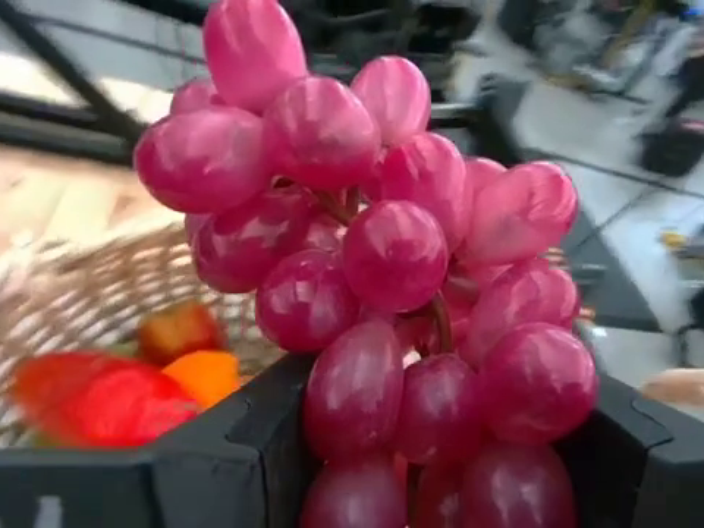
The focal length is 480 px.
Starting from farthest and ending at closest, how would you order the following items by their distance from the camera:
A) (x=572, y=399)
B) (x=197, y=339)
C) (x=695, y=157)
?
(x=695, y=157), (x=197, y=339), (x=572, y=399)

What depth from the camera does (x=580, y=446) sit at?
0.238ft

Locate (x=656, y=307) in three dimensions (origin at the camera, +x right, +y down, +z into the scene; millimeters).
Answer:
(1507, 214, 2251)

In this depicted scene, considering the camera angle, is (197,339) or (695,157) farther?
(695,157)

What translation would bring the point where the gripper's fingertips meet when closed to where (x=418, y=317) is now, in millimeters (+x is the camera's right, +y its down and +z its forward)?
(-4, -9, -18)

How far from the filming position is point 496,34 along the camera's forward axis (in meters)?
4.744

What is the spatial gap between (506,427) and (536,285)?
26 millimetres

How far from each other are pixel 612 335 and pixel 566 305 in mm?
2215

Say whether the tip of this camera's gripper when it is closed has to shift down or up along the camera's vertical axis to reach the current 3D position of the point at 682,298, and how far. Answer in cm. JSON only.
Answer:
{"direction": "down", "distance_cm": 16.3}

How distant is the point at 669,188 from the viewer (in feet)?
11.214

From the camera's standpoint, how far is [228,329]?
38.5cm

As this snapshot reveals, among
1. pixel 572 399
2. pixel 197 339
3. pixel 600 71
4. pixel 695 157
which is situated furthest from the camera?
pixel 600 71

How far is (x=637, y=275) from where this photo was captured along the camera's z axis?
241.3cm

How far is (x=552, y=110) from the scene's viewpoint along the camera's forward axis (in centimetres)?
376.2

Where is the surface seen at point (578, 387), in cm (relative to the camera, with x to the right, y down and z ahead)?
(3.3, 1.8, 6.8)

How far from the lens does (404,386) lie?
83 millimetres

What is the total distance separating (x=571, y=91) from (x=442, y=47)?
4.654 meters

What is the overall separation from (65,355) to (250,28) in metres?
0.246

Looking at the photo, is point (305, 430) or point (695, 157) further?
point (695, 157)

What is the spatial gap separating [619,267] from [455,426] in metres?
2.707

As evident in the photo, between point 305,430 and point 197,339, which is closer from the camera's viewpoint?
point 305,430

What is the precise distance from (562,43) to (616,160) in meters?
1.760

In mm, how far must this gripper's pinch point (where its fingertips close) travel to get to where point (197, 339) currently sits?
279

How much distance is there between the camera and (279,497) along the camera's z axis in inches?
2.75

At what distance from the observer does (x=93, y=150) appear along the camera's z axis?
53.1 centimetres

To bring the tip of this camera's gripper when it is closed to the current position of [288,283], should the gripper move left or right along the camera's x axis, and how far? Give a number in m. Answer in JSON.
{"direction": "left", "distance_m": 0.029}

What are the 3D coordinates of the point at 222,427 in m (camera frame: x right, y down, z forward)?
(-0.017, 0.022, 0.064)
